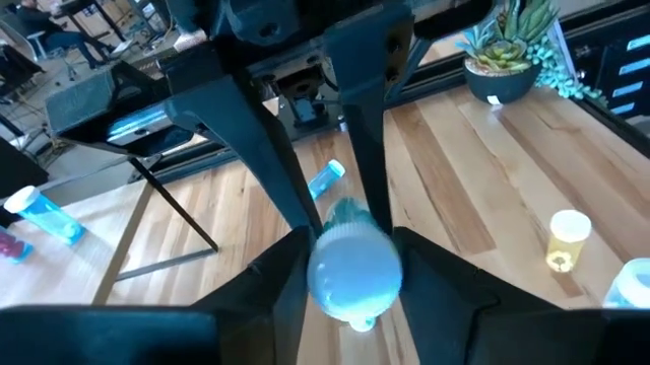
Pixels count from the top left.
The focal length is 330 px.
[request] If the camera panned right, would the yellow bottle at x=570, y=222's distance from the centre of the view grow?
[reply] No
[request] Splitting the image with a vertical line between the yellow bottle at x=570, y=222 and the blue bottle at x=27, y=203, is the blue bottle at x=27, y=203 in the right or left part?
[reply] Left
